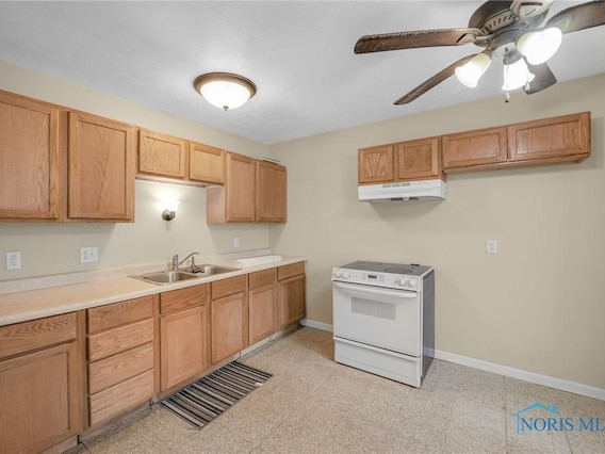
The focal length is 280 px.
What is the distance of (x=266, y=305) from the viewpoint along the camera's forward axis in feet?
10.4

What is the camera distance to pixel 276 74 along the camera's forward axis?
86.0 inches

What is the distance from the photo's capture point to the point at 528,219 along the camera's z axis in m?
2.57

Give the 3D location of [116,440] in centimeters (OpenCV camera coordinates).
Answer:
(-122, 140, 177)

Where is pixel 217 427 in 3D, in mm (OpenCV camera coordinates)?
(-596, 1402, 1922)

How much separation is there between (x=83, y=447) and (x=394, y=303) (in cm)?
247

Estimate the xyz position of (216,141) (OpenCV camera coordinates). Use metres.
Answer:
(-1.06, -1.05, 3.38)

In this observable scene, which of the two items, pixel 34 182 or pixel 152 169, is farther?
pixel 152 169

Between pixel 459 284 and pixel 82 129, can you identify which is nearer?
pixel 82 129

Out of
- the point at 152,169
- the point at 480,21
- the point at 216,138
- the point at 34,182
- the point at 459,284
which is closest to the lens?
the point at 480,21

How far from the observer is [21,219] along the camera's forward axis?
1.73 m

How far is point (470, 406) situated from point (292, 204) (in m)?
2.83

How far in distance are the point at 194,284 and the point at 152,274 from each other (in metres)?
0.54

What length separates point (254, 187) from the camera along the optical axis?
3.48 meters

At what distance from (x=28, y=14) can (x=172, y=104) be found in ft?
3.97

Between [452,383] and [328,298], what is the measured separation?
1.55m

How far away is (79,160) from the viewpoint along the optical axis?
6.42ft

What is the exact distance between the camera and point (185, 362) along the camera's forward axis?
228cm

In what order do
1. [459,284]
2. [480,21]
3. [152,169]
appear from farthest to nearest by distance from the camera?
[459,284] > [152,169] > [480,21]

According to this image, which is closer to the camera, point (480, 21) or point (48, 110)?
point (480, 21)

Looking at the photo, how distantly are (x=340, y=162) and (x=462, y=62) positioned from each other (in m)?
2.03

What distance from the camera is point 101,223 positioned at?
7.70 ft

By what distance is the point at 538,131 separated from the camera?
2.32 metres
